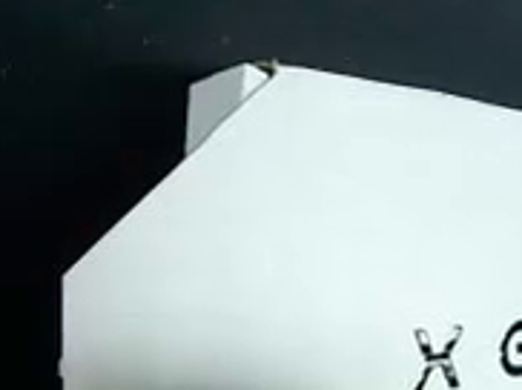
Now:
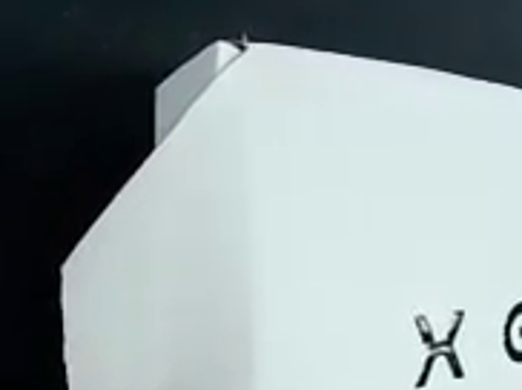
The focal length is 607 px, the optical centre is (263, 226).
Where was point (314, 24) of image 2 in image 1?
[347, 32]
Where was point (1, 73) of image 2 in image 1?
[37, 68]
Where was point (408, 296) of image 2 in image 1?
[410, 310]
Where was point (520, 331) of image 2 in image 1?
[517, 347]
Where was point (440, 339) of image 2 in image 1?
[438, 352]
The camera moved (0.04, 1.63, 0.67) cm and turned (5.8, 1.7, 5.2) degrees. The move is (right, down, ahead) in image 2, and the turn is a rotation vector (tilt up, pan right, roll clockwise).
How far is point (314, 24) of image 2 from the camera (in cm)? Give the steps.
Same point in image 1: (347, 32)
Lens distortion: too large to triangulate
Estimated depth ≈ 15.8 cm
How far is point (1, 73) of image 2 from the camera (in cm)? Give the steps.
Same point in image 1: (37, 68)
Lens distortion: too large to triangulate
Estimated depth ≈ 12.4 cm
